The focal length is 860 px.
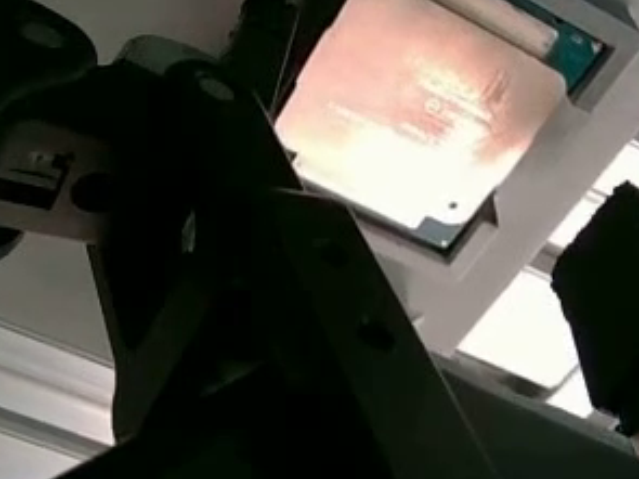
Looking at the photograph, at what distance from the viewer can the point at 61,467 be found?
25.5cm

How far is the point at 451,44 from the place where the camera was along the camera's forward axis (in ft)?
0.473

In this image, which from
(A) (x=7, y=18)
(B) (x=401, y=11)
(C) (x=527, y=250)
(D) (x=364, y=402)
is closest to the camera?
(D) (x=364, y=402)

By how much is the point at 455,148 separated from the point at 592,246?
0.030m

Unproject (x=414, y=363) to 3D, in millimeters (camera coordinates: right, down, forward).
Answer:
(9, 11, 79)

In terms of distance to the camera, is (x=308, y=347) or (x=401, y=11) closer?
(x=308, y=347)

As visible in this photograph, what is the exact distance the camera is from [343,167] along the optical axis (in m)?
0.162

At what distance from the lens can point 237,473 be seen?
0.071 metres

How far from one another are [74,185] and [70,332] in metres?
0.116

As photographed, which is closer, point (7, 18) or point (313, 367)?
point (313, 367)

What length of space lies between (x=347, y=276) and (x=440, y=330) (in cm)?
12.4

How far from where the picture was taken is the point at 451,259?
0.176 metres

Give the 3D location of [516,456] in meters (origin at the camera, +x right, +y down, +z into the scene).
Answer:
(0.019, 0.021, 0.084)

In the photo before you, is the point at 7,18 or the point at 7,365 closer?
the point at 7,18

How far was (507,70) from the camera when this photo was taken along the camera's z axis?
14.6cm

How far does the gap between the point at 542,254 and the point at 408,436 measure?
5.39 inches

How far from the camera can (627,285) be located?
13.4 centimetres

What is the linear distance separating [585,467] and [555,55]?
83 mm

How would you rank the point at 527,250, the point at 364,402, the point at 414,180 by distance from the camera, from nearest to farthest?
the point at 364,402
the point at 414,180
the point at 527,250

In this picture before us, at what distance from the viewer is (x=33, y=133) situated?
0.099 m

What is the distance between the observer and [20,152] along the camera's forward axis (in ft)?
0.328

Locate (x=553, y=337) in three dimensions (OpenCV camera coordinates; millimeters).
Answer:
(59, 24, 214)

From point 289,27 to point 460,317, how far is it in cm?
9.2
